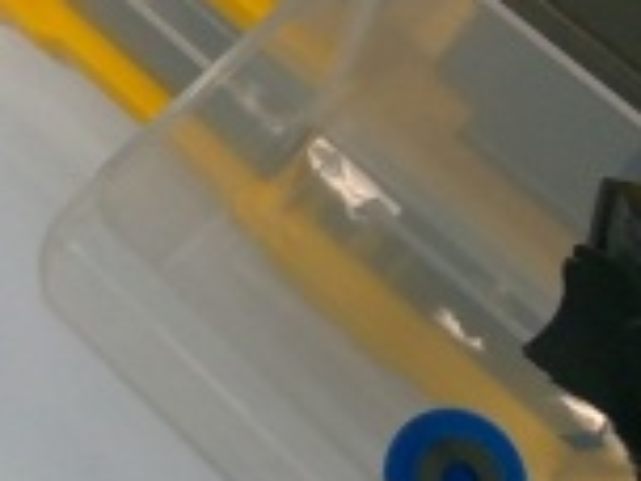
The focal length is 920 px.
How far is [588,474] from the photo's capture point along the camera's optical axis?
294 mm

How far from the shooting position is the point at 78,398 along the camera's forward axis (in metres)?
0.30

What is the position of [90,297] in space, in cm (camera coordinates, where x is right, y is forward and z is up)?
(-3.0, 11.8, -0.7)

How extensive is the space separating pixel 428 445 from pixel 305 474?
7.9 centimetres

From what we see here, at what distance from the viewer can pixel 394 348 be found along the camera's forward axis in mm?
310

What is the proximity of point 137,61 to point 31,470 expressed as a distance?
0.468 ft

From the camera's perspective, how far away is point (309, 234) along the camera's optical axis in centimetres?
30.6

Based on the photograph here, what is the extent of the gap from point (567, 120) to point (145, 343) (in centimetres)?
9.7

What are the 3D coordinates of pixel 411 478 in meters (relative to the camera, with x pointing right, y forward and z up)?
(0.017, 0.187, -0.046)

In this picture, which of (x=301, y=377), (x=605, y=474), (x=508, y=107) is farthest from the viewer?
(x=301, y=377)

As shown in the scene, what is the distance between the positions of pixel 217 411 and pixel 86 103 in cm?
24.4

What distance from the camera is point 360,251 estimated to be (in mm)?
294

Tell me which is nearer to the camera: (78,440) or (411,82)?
(411,82)

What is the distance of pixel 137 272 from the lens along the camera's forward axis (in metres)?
0.12

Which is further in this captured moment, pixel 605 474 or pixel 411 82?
pixel 605 474

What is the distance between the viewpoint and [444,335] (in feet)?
0.98

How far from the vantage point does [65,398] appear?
0.994 feet

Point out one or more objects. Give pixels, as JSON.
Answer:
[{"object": "see-through drawer", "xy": [390, 318]}]
